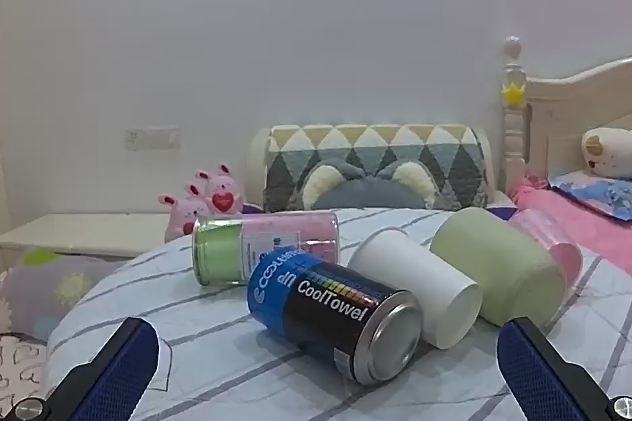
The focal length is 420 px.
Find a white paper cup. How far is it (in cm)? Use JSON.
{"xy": [418, 290], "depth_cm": 26.4}
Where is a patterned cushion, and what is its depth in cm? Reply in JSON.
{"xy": [375, 166], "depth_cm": 117.8}
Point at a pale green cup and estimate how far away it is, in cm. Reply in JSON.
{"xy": [502, 273], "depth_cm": 26.8}
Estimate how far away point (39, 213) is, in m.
1.624
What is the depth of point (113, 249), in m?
1.166
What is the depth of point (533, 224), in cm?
34.3
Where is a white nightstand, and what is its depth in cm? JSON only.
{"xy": [80, 233], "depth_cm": 130.9}
